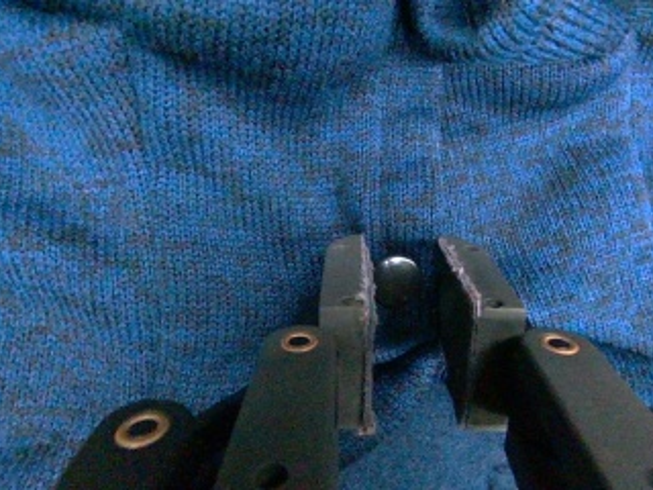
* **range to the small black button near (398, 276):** 0.10 m
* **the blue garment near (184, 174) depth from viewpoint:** 0.11 m
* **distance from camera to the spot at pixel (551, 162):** 0.12 m
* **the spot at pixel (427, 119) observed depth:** 0.11 m
